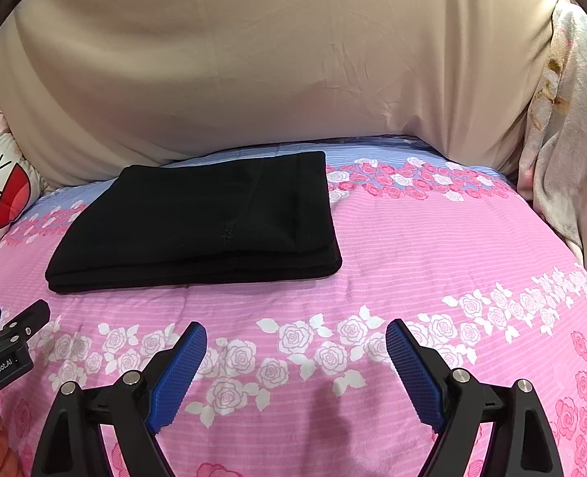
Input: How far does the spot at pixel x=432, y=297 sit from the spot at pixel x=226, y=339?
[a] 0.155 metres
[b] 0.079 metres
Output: a
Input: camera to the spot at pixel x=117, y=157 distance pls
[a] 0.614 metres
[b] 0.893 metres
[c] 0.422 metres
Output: c
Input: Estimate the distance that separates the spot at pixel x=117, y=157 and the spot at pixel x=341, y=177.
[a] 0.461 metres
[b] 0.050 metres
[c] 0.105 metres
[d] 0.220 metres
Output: a
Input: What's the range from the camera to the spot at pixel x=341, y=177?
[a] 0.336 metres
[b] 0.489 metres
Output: a
